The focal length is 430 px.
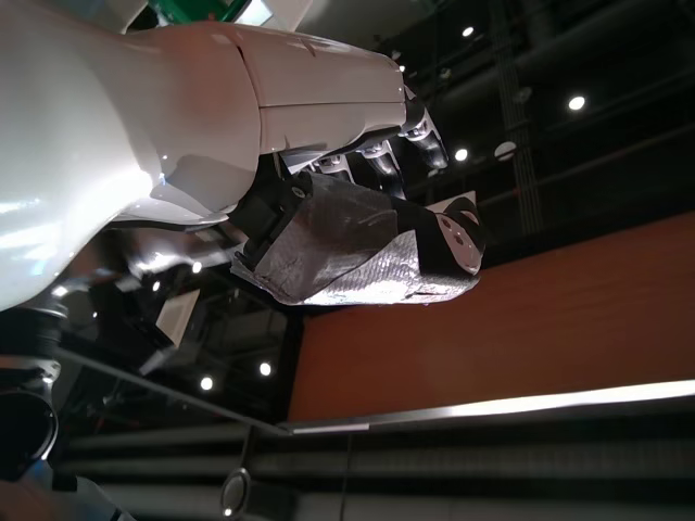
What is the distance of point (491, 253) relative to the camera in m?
0.802
